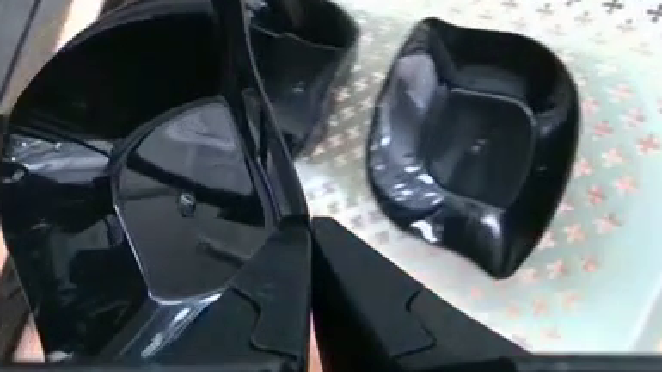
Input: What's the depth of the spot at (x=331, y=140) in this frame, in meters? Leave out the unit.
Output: 0.293
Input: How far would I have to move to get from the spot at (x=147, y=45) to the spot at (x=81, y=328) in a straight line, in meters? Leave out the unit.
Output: 0.074
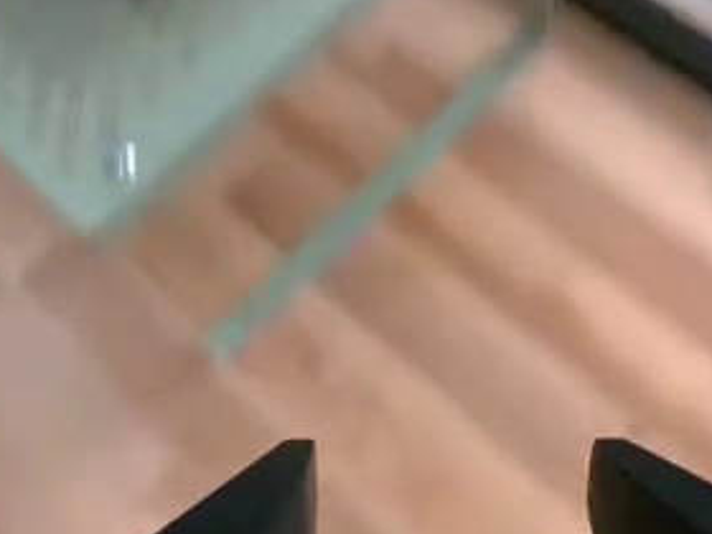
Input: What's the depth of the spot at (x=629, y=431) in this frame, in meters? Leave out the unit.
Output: 0.328
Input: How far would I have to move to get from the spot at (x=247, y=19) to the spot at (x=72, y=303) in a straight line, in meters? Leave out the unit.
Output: 0.183
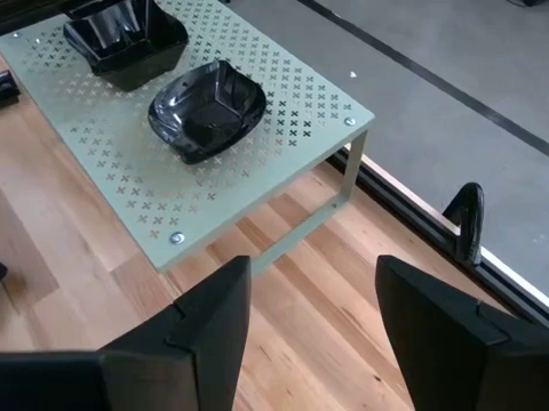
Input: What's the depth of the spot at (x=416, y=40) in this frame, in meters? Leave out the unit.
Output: 2.016
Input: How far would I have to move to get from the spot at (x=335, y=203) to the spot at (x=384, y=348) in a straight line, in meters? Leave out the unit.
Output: 0.164
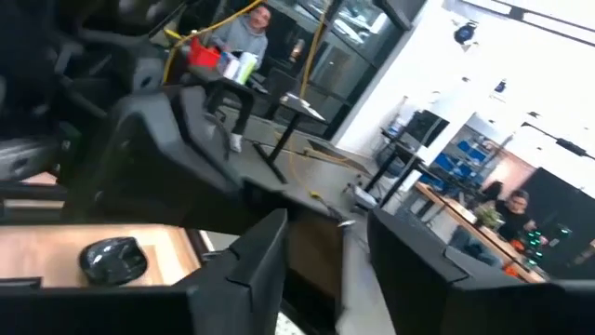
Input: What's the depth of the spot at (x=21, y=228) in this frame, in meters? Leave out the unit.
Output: 0.426
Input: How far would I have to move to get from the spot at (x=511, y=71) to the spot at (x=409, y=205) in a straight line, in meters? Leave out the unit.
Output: 3.064
